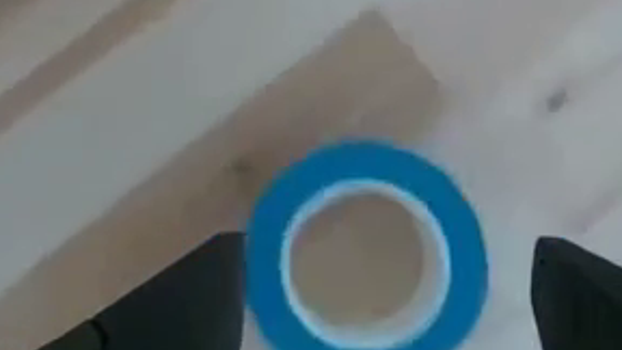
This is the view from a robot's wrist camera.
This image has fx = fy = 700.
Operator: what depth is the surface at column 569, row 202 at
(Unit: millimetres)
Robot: I'd say 202 mm.
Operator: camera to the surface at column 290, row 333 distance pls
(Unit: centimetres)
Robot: 17.3 cm, roughly.
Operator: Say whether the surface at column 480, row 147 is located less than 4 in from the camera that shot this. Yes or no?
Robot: no
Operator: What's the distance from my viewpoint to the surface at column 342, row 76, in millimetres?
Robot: Around 199 mm.
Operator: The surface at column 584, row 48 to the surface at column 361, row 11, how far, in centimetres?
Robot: I'd say 6.7 cm.
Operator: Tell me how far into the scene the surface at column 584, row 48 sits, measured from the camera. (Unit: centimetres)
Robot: Around 20.3 cm.
